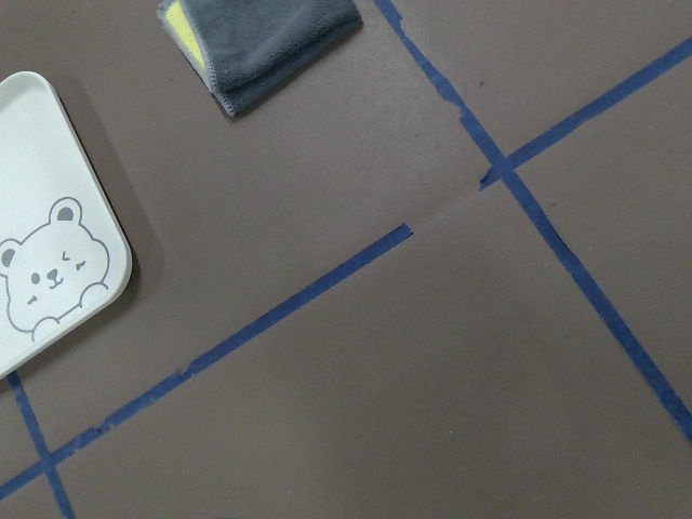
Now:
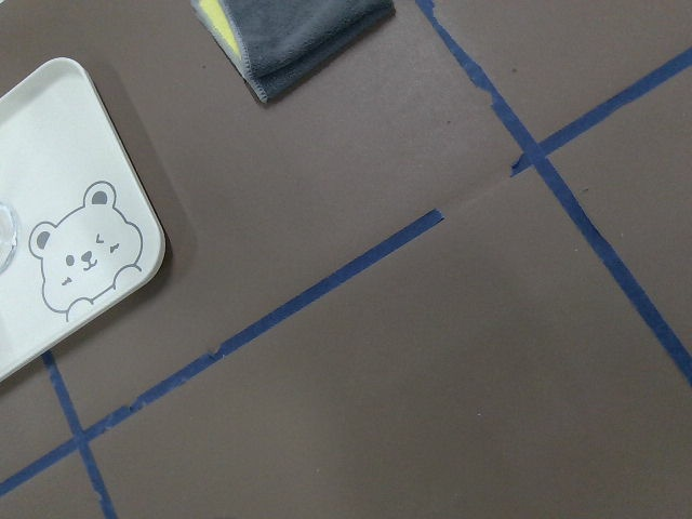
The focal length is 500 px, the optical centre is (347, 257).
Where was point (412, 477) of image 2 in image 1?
[384, 496]
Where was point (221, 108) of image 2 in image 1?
[188, 122]
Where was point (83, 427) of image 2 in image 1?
[50, 450]
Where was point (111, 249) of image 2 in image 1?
[78, 266]
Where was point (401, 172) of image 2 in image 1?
[370, 186]
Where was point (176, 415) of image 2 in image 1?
[145, 437]
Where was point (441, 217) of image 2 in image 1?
[410, 232]
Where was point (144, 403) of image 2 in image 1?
[112, 425]
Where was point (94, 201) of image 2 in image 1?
[60, 217]
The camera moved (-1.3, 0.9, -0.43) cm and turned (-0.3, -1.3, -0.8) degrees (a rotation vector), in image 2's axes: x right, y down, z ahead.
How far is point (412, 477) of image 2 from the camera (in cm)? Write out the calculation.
In image 1: (384, 496)
Lens distortion: small
Without the rotation = (384, 496) rotated by (0.3, 1.3, 0.8) degrees = (392, 494)
Shift in x = 392 - 412 = -20 px
Pixels from centre = 392 - 347 = 45 px
Depth = (focal length * move right - pixels from centre * move ahead) / shift = (500 * (-1.3) - 45 * (-0.43)) / (-20) = (-650 - (-19.35)) / (-20) = -630.65 / (-20) = 31.5 cm
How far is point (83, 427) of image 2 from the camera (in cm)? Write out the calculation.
In image 1: (50, 450)
Lens distortion: small
Without the rotation = (50, 450) rotated by (0.3, 1.3, 0.8) degrees = (63, 440)
Shift in x = 63 - 83 = -20 px
Pixels from centre = 63 - 347 = -284 px
Depth = (focal length * move right - pixels from centre * move ahead) / shift = (500 * (-1.3) - (-284) * (-0.43)) / (-20) = (-650 - 122.12) / (-20) = -772.12 / (-20) = 38.6 cm
